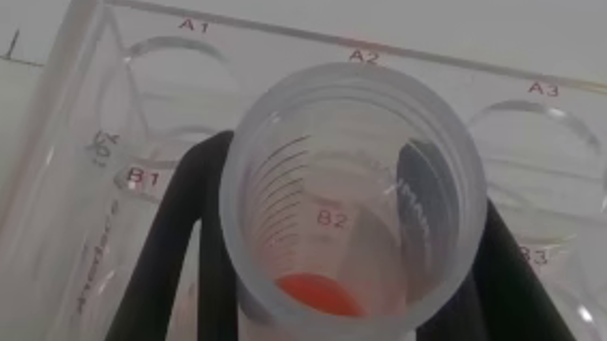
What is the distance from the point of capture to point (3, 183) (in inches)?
8.29

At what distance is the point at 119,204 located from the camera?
0.684 ft

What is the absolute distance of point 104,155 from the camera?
21.6 cm

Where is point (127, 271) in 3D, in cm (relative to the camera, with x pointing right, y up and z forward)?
(-5.1, -2.9, 20.0)

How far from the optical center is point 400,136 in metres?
0.105

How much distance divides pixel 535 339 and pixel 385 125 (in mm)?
38

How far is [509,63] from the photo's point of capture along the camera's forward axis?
0.777ft

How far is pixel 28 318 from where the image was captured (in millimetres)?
192

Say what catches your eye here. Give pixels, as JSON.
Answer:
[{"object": "red test tube", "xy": [331, 264]}]

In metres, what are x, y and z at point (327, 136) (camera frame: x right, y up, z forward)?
(0.004, 0.005, 0.109)

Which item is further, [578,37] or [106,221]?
[578,37]

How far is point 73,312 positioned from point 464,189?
0.452 feet

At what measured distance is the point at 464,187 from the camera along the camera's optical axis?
9.3 centimetres

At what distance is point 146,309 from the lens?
8.7 centimetres

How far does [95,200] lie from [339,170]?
0.115 metres

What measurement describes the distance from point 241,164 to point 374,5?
165 millimetres
